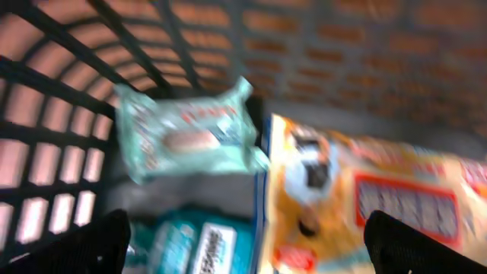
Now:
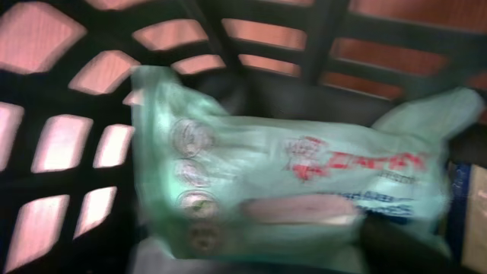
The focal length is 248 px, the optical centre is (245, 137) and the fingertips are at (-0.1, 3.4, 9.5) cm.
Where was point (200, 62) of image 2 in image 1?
[144, 84]
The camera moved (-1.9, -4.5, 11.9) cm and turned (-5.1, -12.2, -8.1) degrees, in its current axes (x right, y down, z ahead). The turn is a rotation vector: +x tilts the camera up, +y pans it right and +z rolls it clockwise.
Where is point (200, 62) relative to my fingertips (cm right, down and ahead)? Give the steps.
In image 1: (144, 84)
Lens distortion: small
With the camera's turn undone = (144, 84) rotated by (5.1, 12.2, 8.1) degrees = (209, 54)
Parallax in x = 209 - 200 = 9 px, too small to triangulate
Depth by eye ≈ 10.3 cm
Right of the camera = (x - centre x) · depth / focal length = (200 - 245) · 10.3 / 248 = -1.9 cm
Down from the camera = (y - centre y) · depth / focal length = (62 - 137) · 10.3 / 248 = -3.1 cm
Offset = (right, down, depth) - fingertips = (-1.9, -3.1, 10.3) - (-0.1, 3.4, 9.5) = (-1.8, -6.5, 0.8) cm
Is that point where the fingertips would close? no
